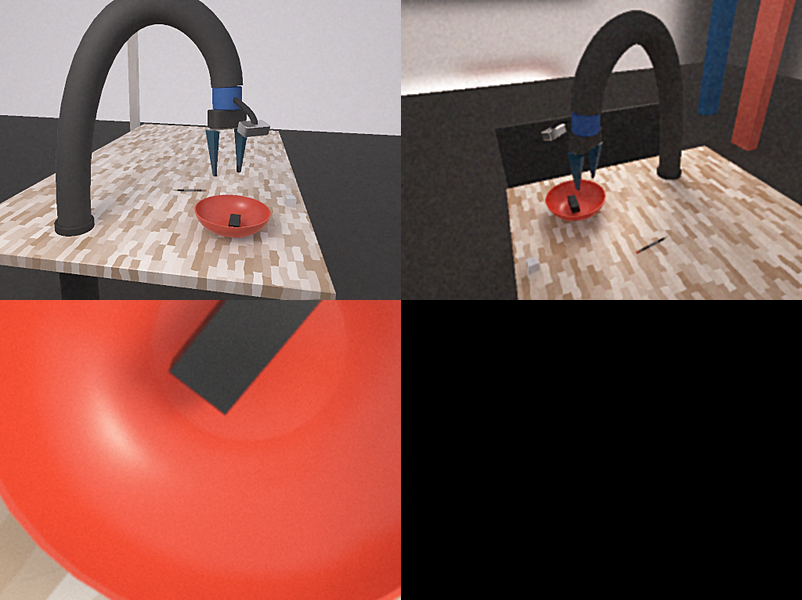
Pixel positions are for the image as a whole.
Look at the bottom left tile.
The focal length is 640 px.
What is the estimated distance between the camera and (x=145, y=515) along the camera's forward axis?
0.801 feet

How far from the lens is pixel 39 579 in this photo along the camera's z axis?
27.8cm

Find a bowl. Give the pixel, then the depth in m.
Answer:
(340, 405), 0.245 m

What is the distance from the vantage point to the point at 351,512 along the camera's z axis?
0.796 ft

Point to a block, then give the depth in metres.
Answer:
(250, 323), 0.211 metres

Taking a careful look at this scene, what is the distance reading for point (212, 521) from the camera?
0.249 meters

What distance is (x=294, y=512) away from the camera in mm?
249
